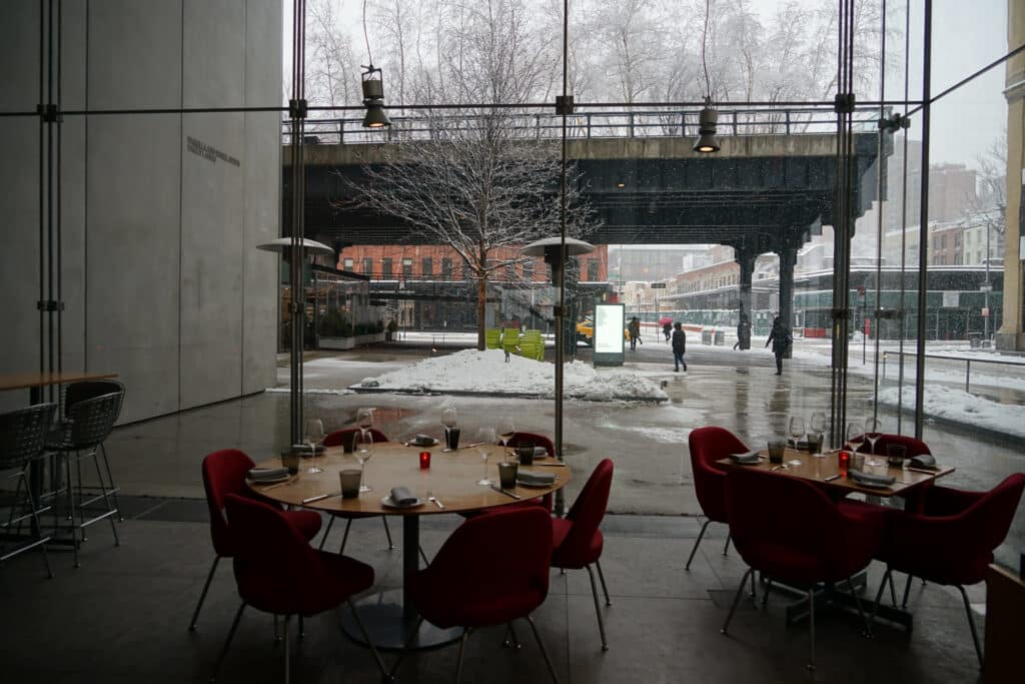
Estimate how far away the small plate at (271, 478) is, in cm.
287.5
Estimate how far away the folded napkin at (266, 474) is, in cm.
291.3
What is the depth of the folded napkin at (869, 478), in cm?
309.2
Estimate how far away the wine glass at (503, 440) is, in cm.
370.0
